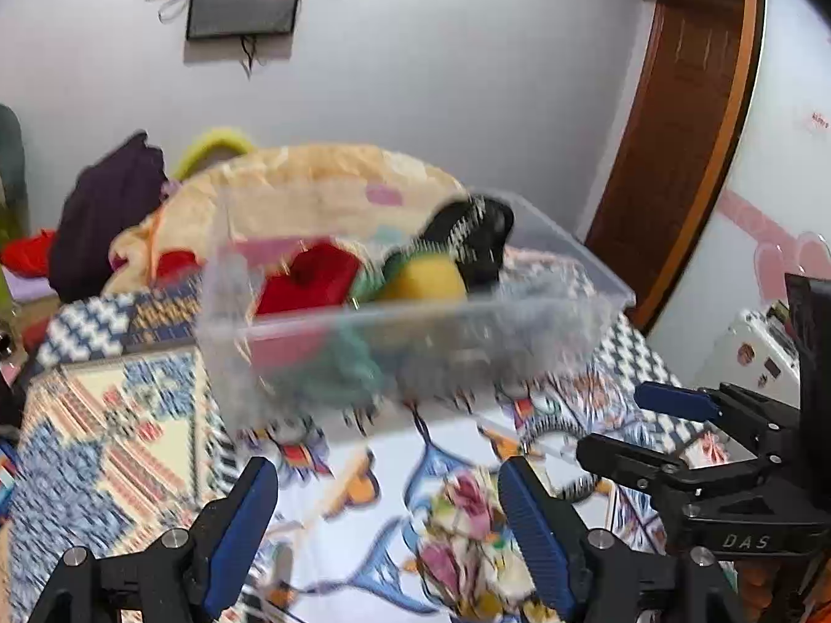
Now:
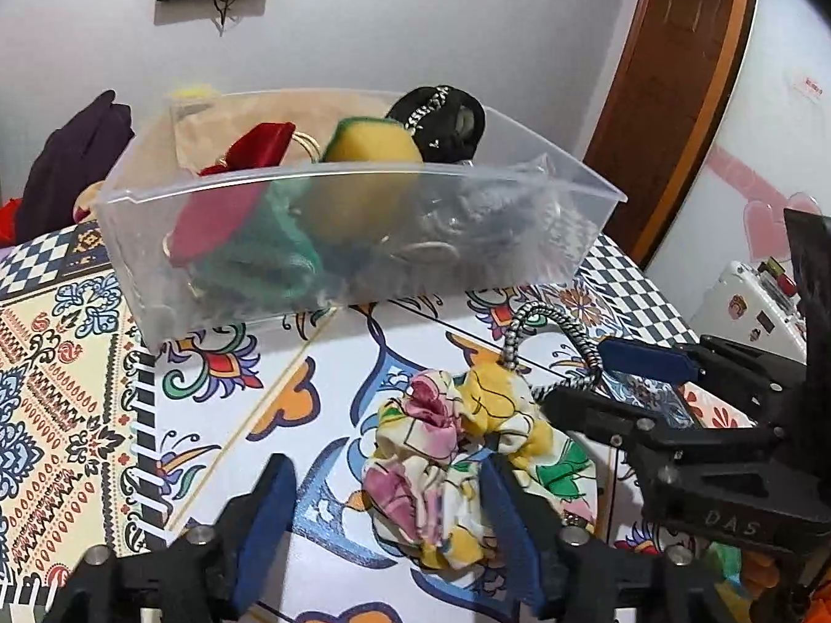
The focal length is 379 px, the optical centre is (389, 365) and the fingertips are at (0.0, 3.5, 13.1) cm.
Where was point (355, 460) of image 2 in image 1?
[408, 535]
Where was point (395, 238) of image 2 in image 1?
[437, 346]
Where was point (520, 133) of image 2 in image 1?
[546, 230]
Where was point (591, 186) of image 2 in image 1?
[605, 290]
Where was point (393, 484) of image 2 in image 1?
[443, 557]
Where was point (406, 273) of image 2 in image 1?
[444, 369]
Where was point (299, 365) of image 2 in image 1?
[361, 458]
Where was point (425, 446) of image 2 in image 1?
[468, 530]
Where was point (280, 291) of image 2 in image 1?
[342, 393]
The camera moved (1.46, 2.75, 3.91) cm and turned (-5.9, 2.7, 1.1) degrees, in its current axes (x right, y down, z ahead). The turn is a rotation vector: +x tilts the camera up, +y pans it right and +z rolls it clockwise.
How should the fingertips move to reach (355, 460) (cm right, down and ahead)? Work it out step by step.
Match in image 1: (408, 535)
Lens distortion: too large to triangulate
Estimated depth ≈ 13.3 cm
Right of the camera = (x - centre x) * depth / focal length = (355 - 389) * 13.3 / 379 = -1.2 cm
Down from the camera = (y - centre y) * depth / focal length = (460 - 365) * 13.3 / 379 = 3.3 cm
From the fingertips = (right, down, depth) - fingertips = (-1.2, 3.3, 13.3) - (0.0, 3.5, 13.1) = (-1.2, -0.2, 0.2) cm
Between the fingers? yes
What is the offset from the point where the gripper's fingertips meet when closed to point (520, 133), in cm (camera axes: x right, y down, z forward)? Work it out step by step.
Match in image 1: (546, 230)
Lens distortion: too large to triangulate
Estimated depth ≈ 23.6 cm
Right of the camera ≈ 9.9 cm
Down from the camera ≈ -17.6 cm
From the fingertips = (right, down, depth) - fingertips = (9.9, -17.6, 23.6) - (0.0, 3.5, 13.1) = (9.9, -21.1, 10.5) cm
Between the fingers? no
